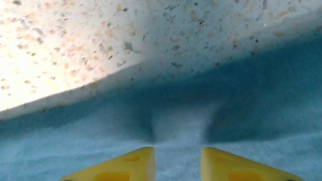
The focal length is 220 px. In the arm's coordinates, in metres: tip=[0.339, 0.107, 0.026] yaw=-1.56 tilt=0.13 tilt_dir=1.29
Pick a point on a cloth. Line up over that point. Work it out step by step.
Cloth: at (274, 102)
Where the gripper would land: (181, 135)
Error right in the image: about 0.039 m
Error up in the image: about 0.023 m
Image right, in the arm's axes = (cos(yaw), sin(yaw)) = (cos(-1.56), sin(-1.56)) = (0.011, -1.000)
Image up, in the arm's axes = (-sin(yaw), cos(yaw)) = (1.000, 0.011)
Move = error right * image right + error up * image up = 0.039 * (0.011, -1.000) + 0.023 * (1.000, 0.011) = (0.023, -0.039) m
Goal = tip + move = (0.339, 0.107) + (0.023, -0.039) = (0.362, 0.068) m
Length of the move = sqrt(0.023^2 + (-0.039)^2) = 0.045 m
Already lined up (within 0.02 m)? 0.045 >= 0.02, so no
